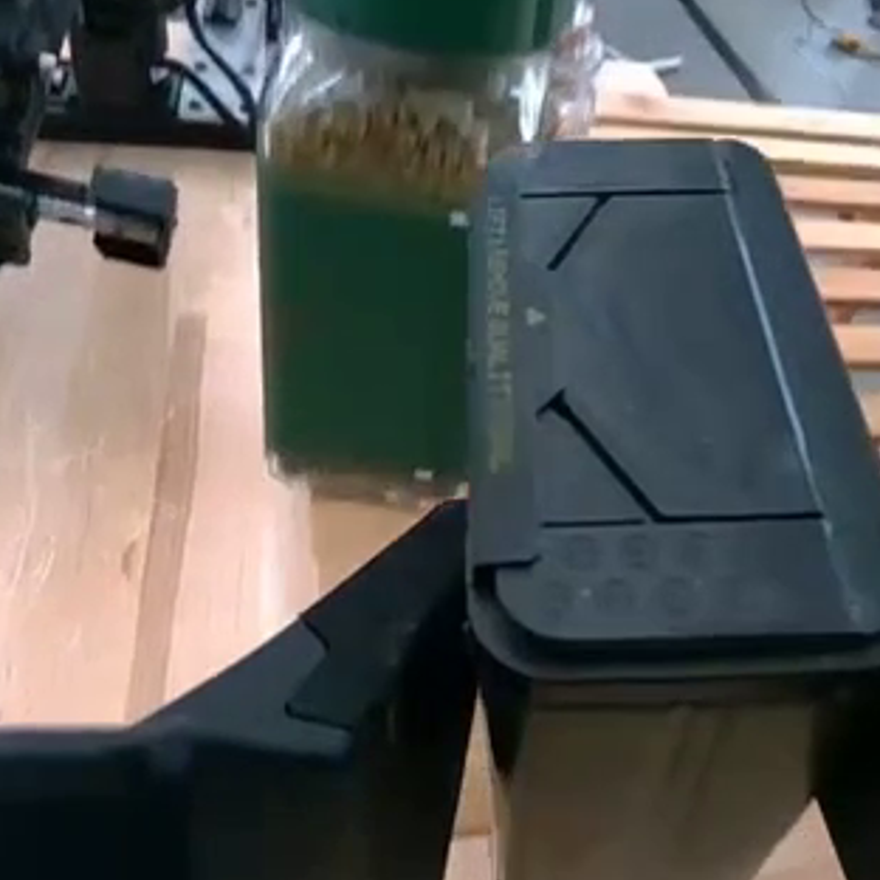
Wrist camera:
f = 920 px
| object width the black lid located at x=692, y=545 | 3.4 centimetres |
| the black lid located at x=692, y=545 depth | 7.2 centimetres |
